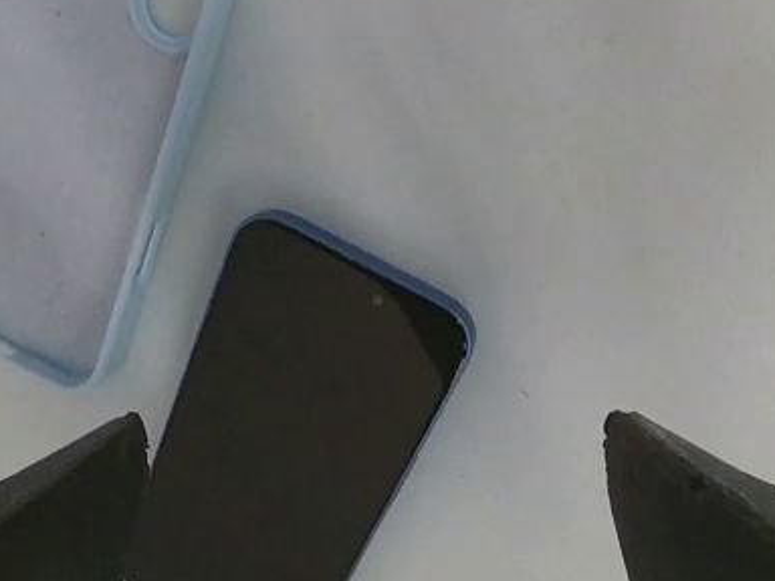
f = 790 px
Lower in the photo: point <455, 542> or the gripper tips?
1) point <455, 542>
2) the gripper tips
1
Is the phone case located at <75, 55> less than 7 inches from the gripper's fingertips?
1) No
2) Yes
2
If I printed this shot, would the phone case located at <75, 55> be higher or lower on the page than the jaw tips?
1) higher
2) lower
1
